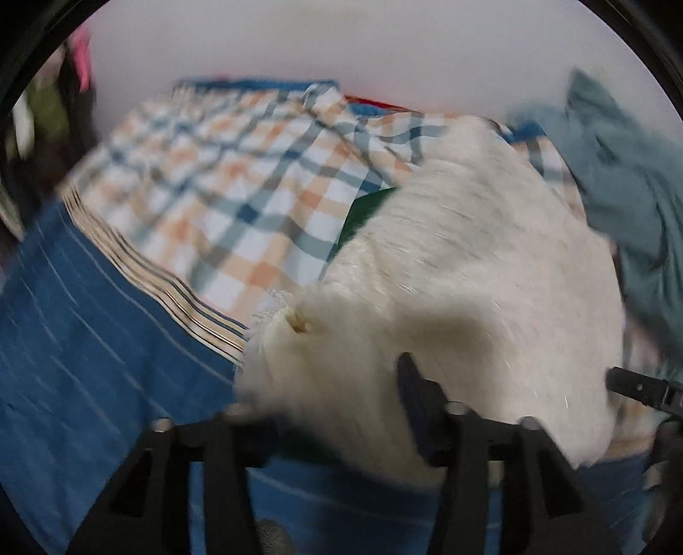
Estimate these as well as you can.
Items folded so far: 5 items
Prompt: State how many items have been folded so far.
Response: 5 items have been folded so far.

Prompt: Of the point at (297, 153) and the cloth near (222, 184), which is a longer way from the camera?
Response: the point at (297, 153)

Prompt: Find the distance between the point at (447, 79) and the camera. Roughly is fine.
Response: 0.48 m

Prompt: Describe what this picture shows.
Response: Black gripper fingers are near a fluffy off-white piece of fabric lying on checked and blue cloth, with a grey-blue cloth to the right and a pale wall behind.

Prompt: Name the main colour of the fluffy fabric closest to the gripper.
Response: It is off-white.

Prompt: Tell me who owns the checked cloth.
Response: Can't tell from the photo.

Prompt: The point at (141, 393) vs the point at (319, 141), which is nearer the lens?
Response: the point at (141, 393)

